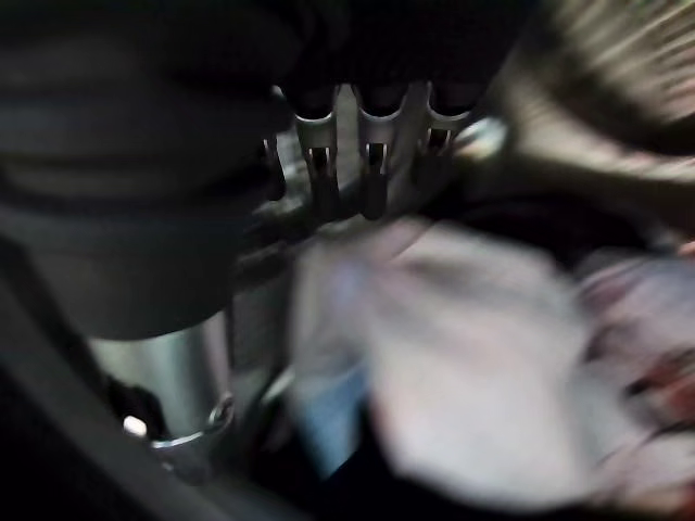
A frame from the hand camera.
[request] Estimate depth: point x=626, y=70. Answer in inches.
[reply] 5.9 in
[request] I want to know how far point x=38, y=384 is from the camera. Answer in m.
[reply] 0.114 m
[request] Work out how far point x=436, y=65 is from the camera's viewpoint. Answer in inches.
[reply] 2.5 in
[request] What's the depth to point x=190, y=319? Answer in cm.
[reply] 6.4 cm
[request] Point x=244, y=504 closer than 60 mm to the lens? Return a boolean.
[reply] false
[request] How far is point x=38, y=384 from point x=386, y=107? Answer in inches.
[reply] 5.6 in
